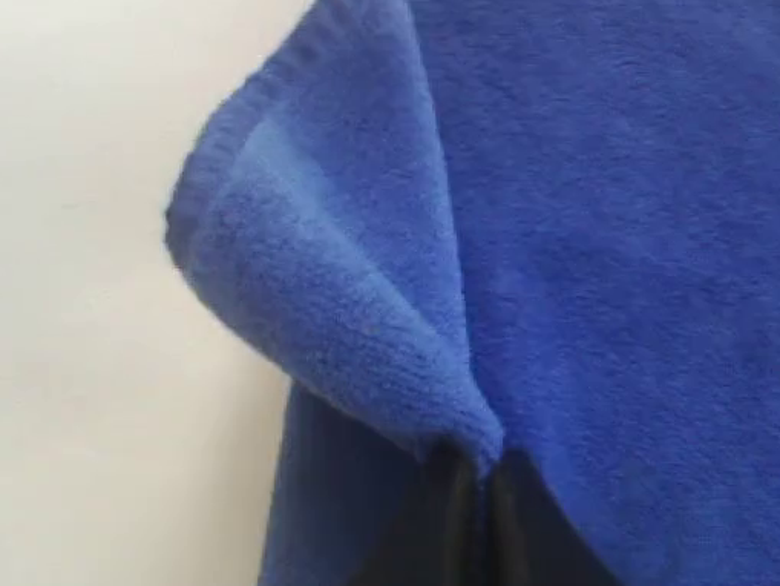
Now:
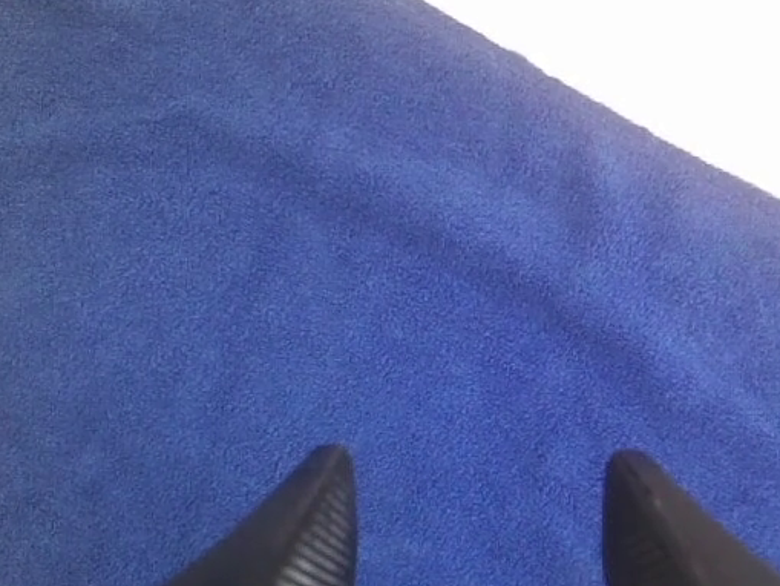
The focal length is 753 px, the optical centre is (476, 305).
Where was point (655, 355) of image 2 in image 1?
out of view
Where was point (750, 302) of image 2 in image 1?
out of view
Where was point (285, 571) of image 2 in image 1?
on the gripper
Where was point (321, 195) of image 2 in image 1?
out of view
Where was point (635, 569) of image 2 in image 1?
on the gripper
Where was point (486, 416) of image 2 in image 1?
out of view
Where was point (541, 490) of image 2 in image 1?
out of view
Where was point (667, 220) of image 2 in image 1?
out of view
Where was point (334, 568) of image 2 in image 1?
on the gripper
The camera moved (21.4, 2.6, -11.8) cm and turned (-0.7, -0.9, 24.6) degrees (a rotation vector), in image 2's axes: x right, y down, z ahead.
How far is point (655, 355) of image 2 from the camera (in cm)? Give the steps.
Same point in image 1: out of view, so can't triangulate
Estimated depth ≈ 20.2 cm
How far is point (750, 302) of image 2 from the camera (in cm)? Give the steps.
Same point in image 1: out of view, so can't triangulate
Estimated depth ≈ 20.2 cm
